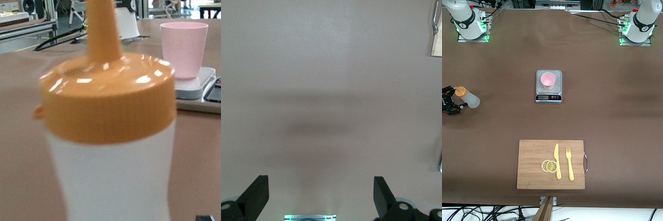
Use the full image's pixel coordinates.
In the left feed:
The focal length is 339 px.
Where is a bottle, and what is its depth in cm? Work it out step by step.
Pixel: (110, 175)
Edge pixels: (47, 137), (174, 131)
Size in pixels = √((174 - 47)² + (137 - 131)²) = 127 px
Physical size ≈ 4.8 cm
Distance = focal length · physical size / size in pixels = 339 · 4.8 / 127 = 12.8 cm
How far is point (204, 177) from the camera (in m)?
0.339
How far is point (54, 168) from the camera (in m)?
0.371
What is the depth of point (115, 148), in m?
0.113
